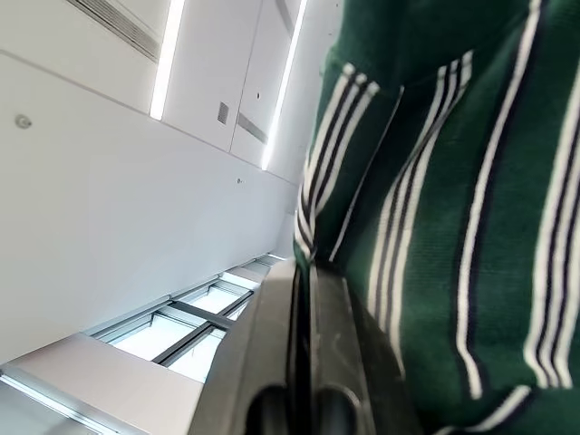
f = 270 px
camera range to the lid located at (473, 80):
Not in this picture.
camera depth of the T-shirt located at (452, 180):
79 mm.
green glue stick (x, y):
No green glue stick visible.
